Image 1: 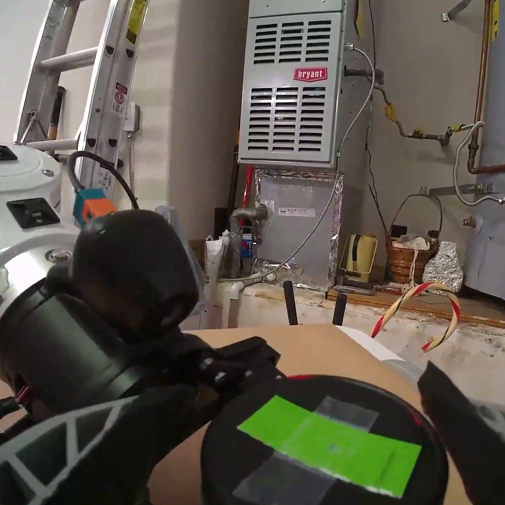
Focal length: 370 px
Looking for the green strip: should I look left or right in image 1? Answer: Right.
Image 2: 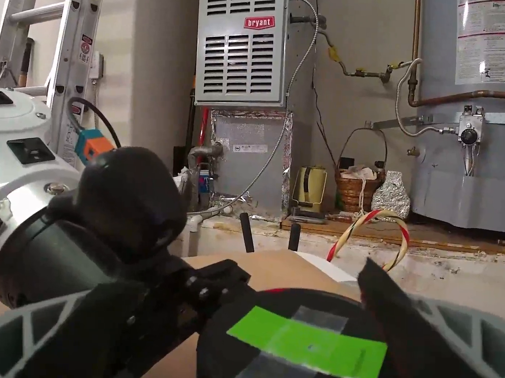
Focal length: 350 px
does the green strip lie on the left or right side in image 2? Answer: Right.
